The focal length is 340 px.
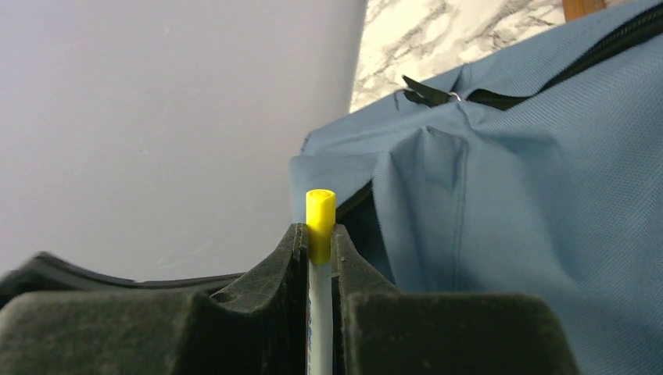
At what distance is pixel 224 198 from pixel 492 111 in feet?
1.23

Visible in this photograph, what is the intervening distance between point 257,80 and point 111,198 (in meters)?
0.24

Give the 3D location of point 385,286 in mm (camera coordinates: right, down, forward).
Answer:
(12, 23, 81)

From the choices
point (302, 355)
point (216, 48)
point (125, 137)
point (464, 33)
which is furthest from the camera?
point (216, 48)

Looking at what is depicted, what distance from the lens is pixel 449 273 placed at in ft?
0.67

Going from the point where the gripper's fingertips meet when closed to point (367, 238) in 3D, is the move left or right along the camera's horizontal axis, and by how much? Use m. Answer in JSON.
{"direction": "right", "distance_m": 0.026}

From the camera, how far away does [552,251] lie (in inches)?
6.45

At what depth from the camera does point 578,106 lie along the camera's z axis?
0.420ft

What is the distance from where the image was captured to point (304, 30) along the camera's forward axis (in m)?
0.52

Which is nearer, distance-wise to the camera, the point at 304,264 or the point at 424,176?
the point at 304,264

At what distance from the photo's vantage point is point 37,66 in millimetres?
364

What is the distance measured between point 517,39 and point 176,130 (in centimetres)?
39.2

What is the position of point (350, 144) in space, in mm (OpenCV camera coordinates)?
(15, -38, 292)

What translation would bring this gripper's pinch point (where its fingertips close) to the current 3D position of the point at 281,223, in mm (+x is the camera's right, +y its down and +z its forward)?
(-73, 33, 364)

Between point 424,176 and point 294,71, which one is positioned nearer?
point 424,176

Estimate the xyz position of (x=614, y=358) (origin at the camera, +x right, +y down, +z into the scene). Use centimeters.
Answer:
(11.6, 7.0, 13.9)

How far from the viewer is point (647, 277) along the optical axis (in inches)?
4.86

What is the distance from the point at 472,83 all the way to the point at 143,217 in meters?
0.40

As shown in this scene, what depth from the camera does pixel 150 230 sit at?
0.42m

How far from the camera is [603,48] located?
12.6 centimetres

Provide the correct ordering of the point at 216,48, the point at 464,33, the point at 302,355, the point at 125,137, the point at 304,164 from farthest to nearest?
the point at 216,48, the point at 125,137, the point at 464,33, the point at 304,164, the point at 302,355

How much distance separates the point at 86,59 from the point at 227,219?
0.25m

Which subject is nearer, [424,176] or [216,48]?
[424,176]

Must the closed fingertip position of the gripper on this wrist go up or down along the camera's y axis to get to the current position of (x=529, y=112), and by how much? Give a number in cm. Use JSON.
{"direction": "up", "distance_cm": 5.4}

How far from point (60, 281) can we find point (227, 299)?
7.8 centimetres

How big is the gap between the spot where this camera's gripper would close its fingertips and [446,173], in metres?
0.10

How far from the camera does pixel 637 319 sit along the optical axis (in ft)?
0.42
